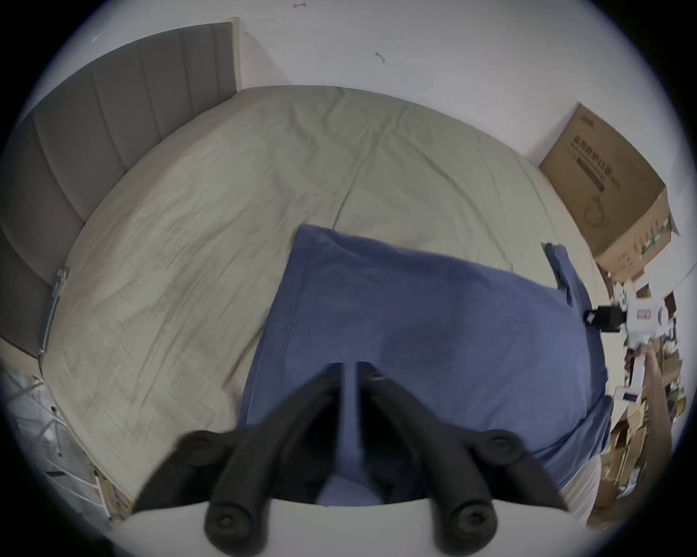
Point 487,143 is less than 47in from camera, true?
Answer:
Yes
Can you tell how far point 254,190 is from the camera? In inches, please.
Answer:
That's 9.2in.
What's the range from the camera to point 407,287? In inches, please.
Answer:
I'd estimate 7.9in.
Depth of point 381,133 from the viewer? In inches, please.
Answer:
14.3in.
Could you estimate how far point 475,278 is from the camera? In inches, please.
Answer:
That's 8.6in.
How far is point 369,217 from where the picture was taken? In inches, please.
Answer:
That's 9.3in.
